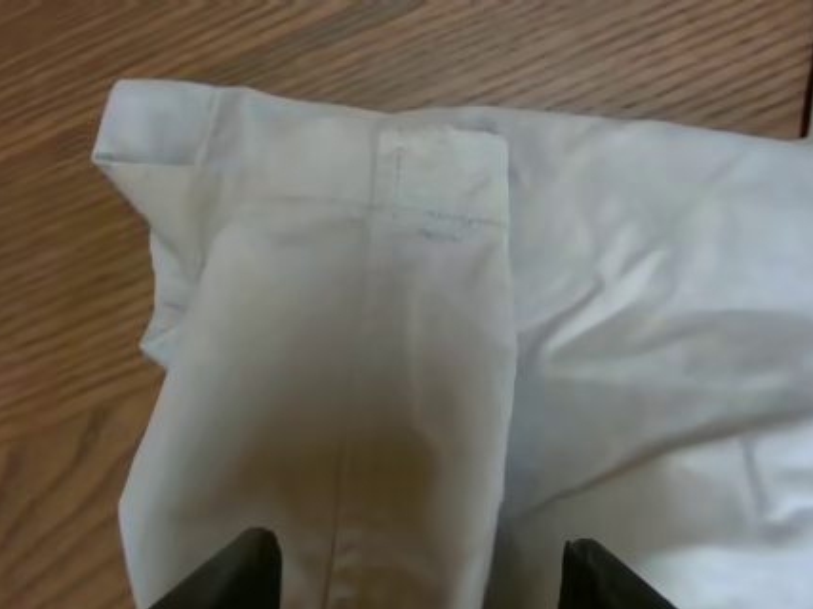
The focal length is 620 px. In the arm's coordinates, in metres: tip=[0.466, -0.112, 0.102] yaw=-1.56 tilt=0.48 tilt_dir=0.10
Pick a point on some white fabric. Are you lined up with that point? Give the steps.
White fabric: at (741, 295)
Where the gripper would land: (429, 496)
Offset right in the picture ≈ 0.081 m
Offset up in the picture ≈ 0.048 m
Picture right, in the arm's axes = (cos(yaw), sin(yaw)) = (cos(-1.56), sin(-1.56)) = (0.011, -1.000)
Picture up, in the arm's axes = (-sin(yaw), cos(yaw)) = (1.000, 0.011)
Move = offset right × picture right + offset up × picture up = 0.081 × (0.011, -1.000) + 0.048 × (1.000, 0.011) = (0.049, -0.080) m
New position = tip + move = (0.466, -0.112) + (0.049, -0.080) = (0.515, -0.192) m
Length of the move = √(0.049² + (-0.080)²) = 0.094 m
Lined up (within 0.02 m)? 0.094 ≥ 0.02, so no
